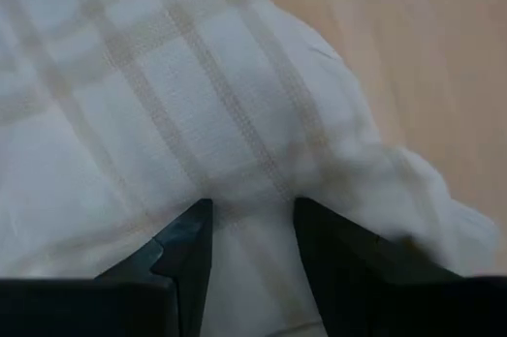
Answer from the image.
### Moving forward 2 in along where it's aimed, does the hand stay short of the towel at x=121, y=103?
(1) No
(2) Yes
1

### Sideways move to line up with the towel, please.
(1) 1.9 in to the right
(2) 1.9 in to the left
2

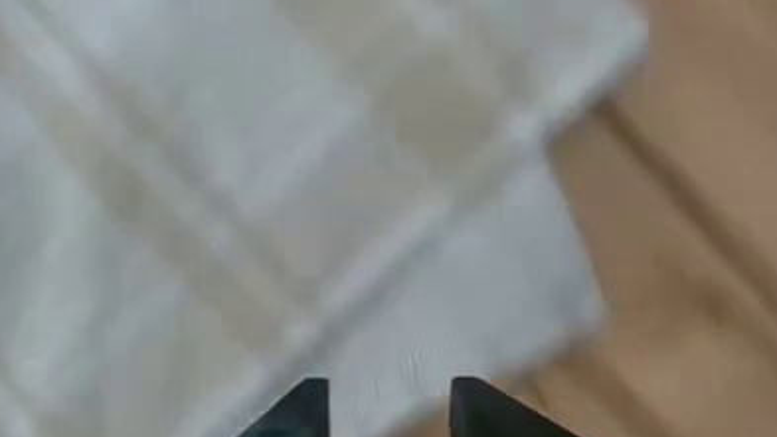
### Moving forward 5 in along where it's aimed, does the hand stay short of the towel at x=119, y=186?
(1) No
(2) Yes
1

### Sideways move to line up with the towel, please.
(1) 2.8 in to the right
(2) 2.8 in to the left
2

